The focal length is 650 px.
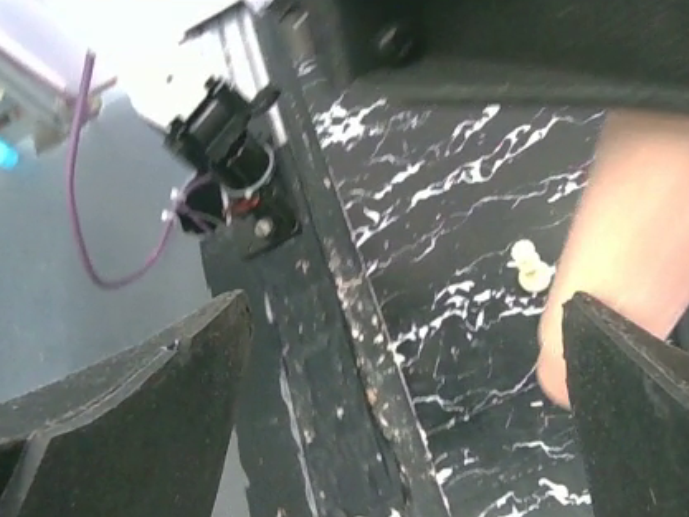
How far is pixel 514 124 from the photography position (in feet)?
1.947

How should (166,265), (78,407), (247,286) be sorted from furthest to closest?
(166,265) > (247,286) > (78,407)

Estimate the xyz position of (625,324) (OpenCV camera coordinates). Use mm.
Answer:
(51, 12, 115)

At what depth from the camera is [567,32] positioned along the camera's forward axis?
0.313 ft

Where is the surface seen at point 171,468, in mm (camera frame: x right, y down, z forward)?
(-26, 32, 104)

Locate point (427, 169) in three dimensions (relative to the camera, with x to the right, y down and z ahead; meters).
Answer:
(0.080, -0.086, 0.616)

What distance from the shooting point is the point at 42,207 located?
2.831ft

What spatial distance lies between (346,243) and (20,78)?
1.737ft

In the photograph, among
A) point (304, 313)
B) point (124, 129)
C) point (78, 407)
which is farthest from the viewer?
point (124, 129)

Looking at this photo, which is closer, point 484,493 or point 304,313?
point 484,493

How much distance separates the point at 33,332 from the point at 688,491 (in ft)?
2.561

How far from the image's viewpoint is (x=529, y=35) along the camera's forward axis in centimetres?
10.1

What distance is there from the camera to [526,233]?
538mm

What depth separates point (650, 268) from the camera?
122 millimetres

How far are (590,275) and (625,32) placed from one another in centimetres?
6.0

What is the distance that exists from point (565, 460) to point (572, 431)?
20 millimetres

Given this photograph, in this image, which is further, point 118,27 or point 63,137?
point 63,137

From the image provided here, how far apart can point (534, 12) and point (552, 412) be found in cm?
41.6

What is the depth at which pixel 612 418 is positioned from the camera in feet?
0.361

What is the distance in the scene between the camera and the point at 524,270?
51.1cm

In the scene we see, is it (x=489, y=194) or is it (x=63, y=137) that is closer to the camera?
(x=489, y=194)

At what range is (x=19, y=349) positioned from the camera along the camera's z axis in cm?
75.5

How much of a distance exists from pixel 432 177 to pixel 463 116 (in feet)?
0.241
